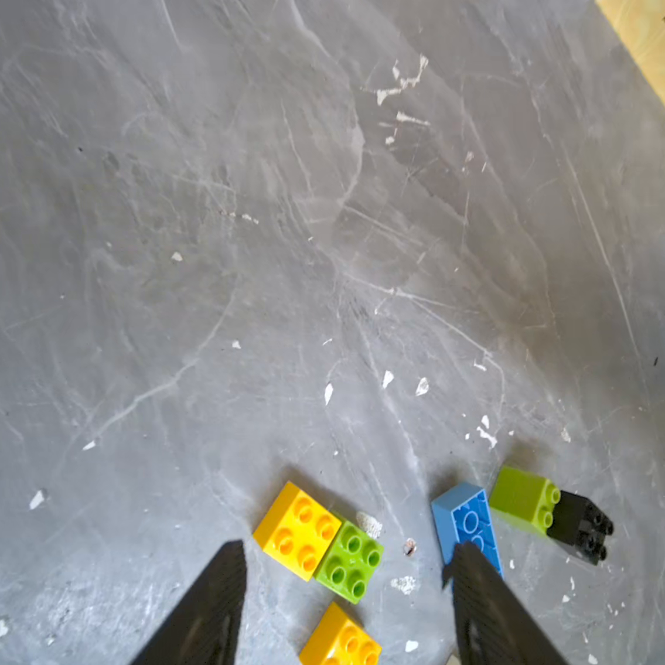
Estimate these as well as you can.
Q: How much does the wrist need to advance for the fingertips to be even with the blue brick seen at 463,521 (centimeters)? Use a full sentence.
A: Depth-wise, along the approach, the blue brick seen at 463,521 lies in front of the fingers by 11.4 centimeters.
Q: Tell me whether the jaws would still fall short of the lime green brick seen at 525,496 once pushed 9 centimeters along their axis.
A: yes
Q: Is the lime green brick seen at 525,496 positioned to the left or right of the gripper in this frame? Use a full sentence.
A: To reach the lime green brick seen at 525,496, the hand has to go right.
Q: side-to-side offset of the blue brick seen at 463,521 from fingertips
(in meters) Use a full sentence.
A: The lateral offset of the blue brick seen at 463,521 from the gripper fingertips is 0.078 meters right.
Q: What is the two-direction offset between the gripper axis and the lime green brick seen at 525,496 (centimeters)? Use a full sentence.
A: To center the lime green brick seen at 525,496 on the tool axis, the gripper moves 12.8 centimeters right and 12.6 centimeters down.
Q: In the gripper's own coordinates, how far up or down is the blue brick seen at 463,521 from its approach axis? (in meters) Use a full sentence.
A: The gripper's vertical error to the blue brick seen at 463,521, expressed in its own frame, is 0.122 meters down.
